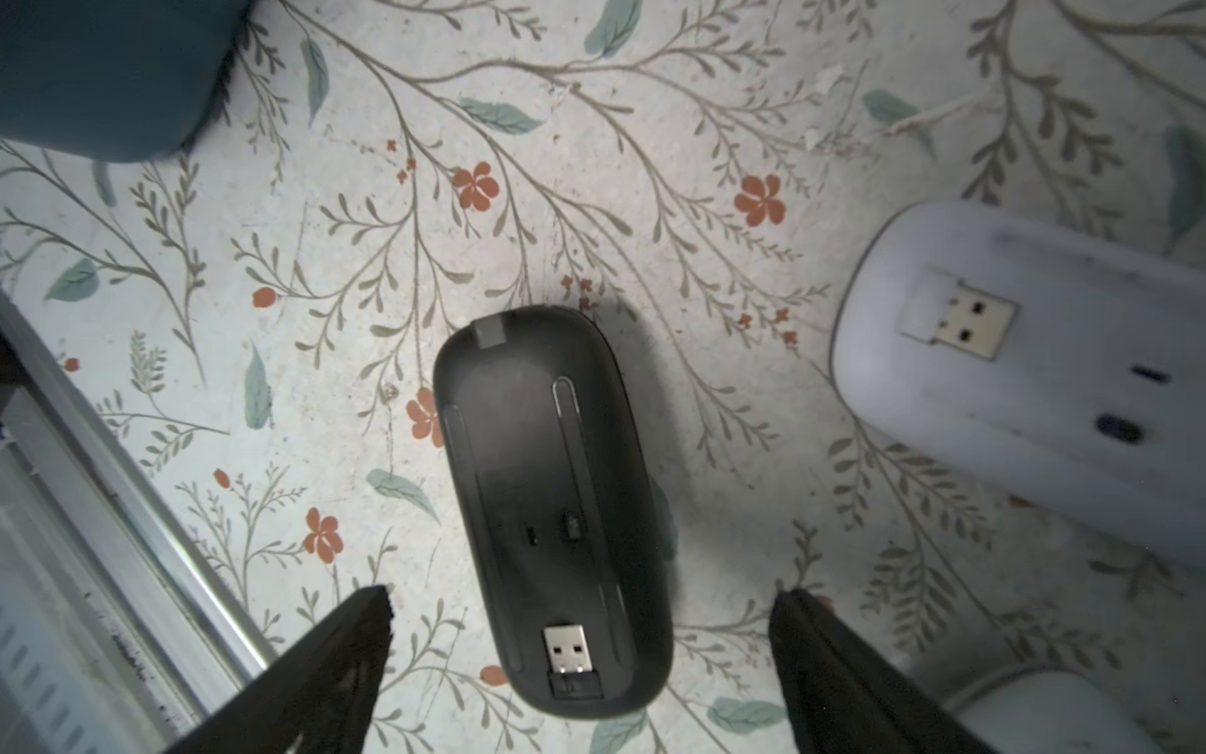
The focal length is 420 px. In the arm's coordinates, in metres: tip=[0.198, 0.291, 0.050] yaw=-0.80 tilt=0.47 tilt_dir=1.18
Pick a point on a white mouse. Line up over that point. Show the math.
White mouse: pixel (1019, 403)
Going straight down, the gripper lands at: (597, 581)
Error right in the picture ≈ 0.089 m
Error up in the picture ≈ 0.044 m
Picture right, in the arm's axes = (cos(yaw), sin(yaw)) = (cos(-0.80), sin(-0.80)) = (0.697, -0.717)
Picture up, in the arm's axes = (-sin(yaw), cos(yaw)) = (0.717, 0.697)
Move = error right × picture right + error up × picture up = 0.089 × (0.697, -0.717) + 0.044 × (0.717, 0.697) = (0.094, -0.033) m
Goal = tip + move = (0.198, 0.291) + (0.094, -0.033) = (0.292, 0.258) m
Distance to move = √(0.094² + (-0.033)²) = 0.100 m
Lined up already (within 0.02 m)? 0.100 ≥ 0.02, so no
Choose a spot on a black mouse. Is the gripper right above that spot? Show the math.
Black mouse: pixel (554, 510)
Going straight down, the gripper lands at: (597, 581)
Error right in the picture ≈ -0.012 m
Error up in the picture ≈ 0.017 m
Picture right, in the arm's axes = (cos(yaw), sin(yaw)) = (cos(-0.80), sin(-0.80)) = (0.697, -0.717)
Picture up, in the arm's axes = (-sin(yaw), cos(yaw)) = (0.717, 0.697)
Move = error right × picture right + error up × picture up = -0.012 × (0.697, -0.717) + 0.017 × (0.717, 0.697) = (0.004, 0.020) m
Goal = tip + move = (0.198, 0.291) + (0.004, 0.020) = (0.202, 0.311) m
Distance to move = √(0.004² + 0.020²) = 0.02040 m
Lined up (within 0.02 m)? 0.02040 ≥ 0.02, so no
